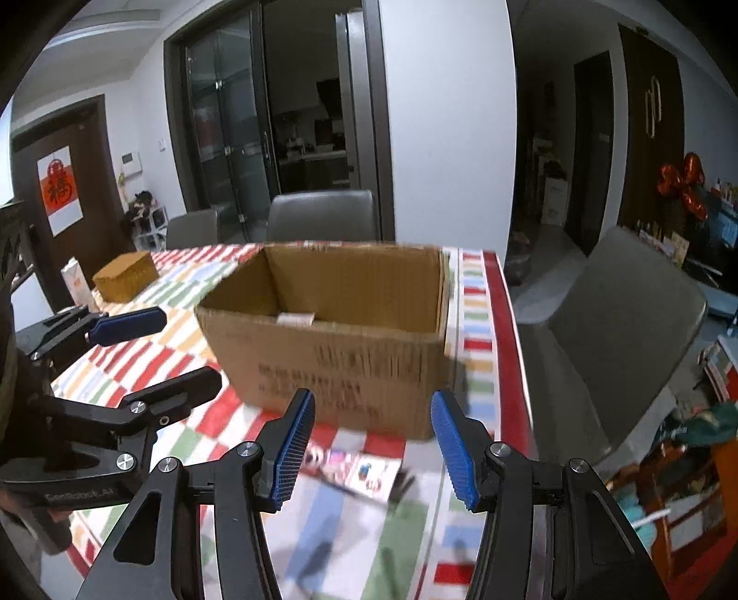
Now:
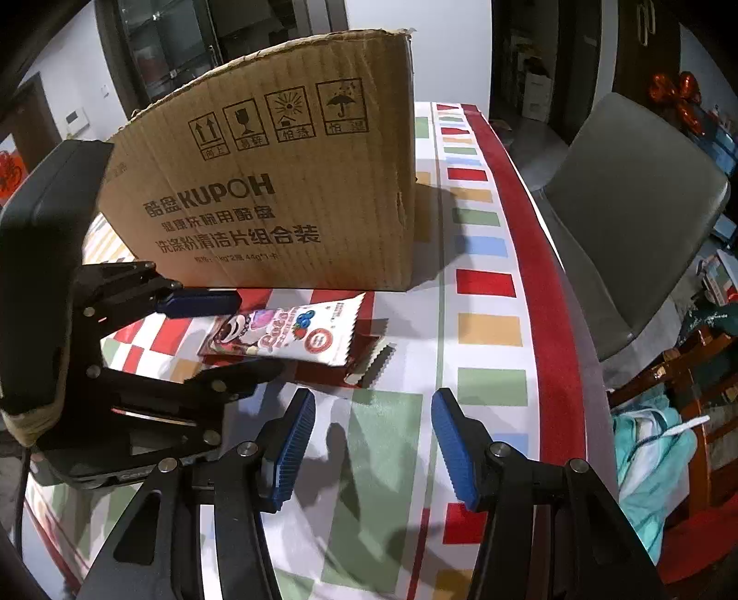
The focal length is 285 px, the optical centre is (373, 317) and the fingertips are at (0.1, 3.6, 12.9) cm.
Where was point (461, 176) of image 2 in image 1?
[473, 347]
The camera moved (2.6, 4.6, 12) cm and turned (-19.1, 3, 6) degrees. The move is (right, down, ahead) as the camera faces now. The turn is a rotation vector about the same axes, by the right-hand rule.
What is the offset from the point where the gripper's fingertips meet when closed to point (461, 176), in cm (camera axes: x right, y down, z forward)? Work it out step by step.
In image 1: (473, 347)
Lens distortion: too large to triangulate
Depth by eye: about 25.8 cm
Right of the camera: about 9.0 cm
Down from the camera: about -14.6 cm
From the fingertips = (right, down, depth) - fingertips = (9.0, -14.6, 25.8) - (0.1, 3.6, 12.9) = (8.9, -18.2, 12.9) cm
Between the fingers? no
